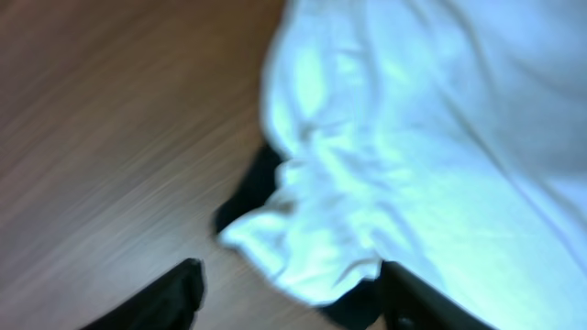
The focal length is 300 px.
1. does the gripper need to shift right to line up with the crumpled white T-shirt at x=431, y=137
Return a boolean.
True
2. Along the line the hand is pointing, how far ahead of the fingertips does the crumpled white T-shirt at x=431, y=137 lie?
Still 5.5 inches.
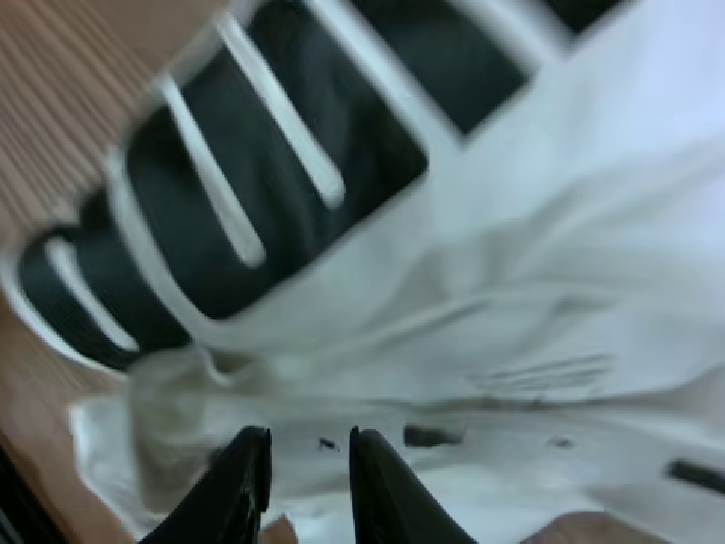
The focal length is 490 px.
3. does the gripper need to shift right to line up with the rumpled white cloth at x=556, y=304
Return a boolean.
True
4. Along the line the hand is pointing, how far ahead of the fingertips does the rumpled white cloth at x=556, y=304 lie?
Still 1.4 inches.
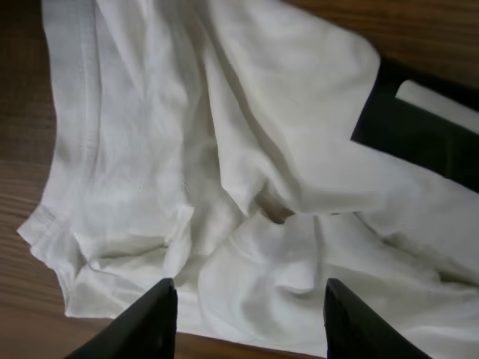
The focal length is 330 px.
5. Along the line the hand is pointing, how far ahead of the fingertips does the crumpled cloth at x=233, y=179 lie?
Still 3.2 inches.
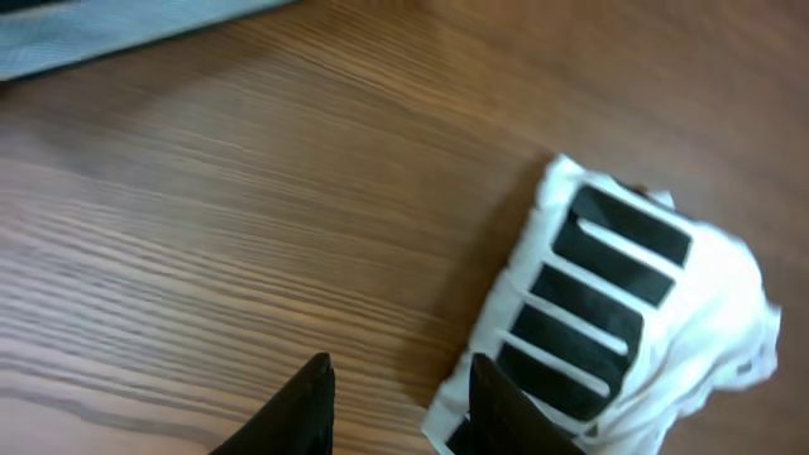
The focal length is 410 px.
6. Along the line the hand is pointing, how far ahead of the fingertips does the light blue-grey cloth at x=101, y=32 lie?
Still 5.8 inches.
